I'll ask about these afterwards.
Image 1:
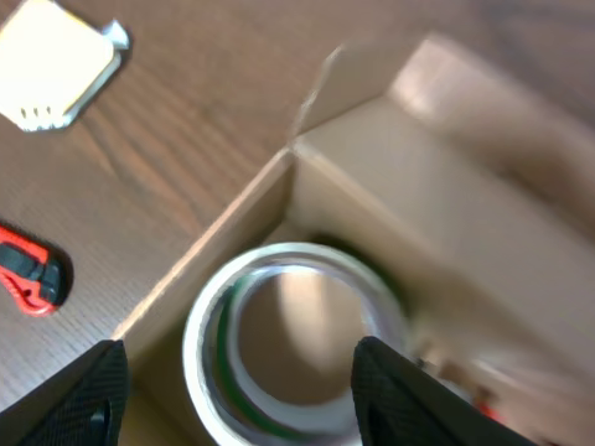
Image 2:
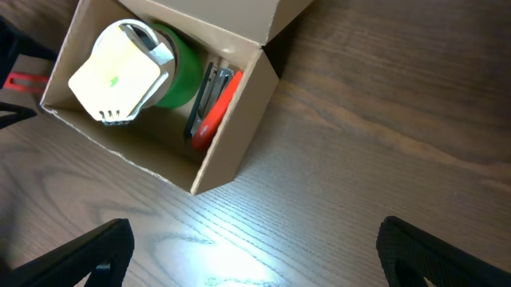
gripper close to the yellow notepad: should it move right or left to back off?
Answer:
right
